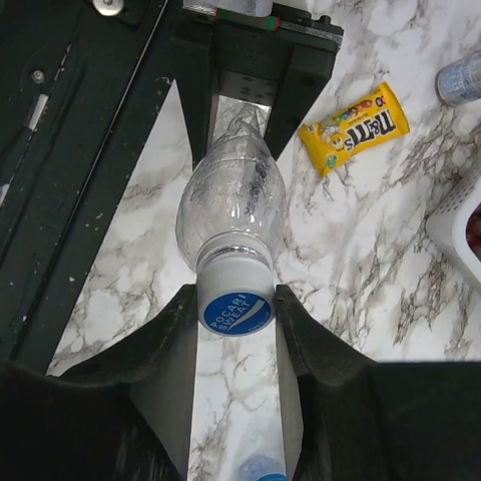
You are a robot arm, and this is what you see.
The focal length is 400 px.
Pulled directly away from the camera, would the bottle located at column 229, row 217 lead the way ahead of the yellow candy packet located at column 375, row 119?
no
In a depth map coloured red for near and blue for far, would the bottle located at column 229, row 217 be redder than the yellow candy packet located at column 375, row 119?
yes
One person says the bottle located at column 229, row 217 is left of the yellow candy packet located at column 375, row 119 in the camera view; another says right. Which word did the mistaken person use: left or right?
right
After turning this image a quarter turn counterclockwise, is the bottle located at column 229, row 217 above or below the yellow candy packet located at column 375, row 119?
below
